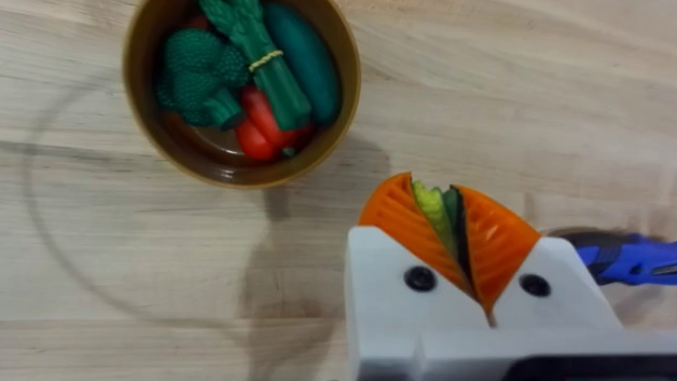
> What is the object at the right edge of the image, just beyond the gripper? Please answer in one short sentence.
It is a bright blue object with dark parts, only partly visible.
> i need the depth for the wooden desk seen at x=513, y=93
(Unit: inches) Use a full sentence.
The range from the camera to the wooden desk seen at x=513, y=93 is 15.9in.
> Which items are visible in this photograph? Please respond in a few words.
Bowl, toy vegetables, gripper, blue object, wooden surface
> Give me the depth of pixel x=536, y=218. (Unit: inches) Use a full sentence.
The z-distance from the camera to pixel x=536, y=218 is 16.7in.
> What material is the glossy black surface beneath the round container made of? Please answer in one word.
Wood; the surface is pale rather than black.
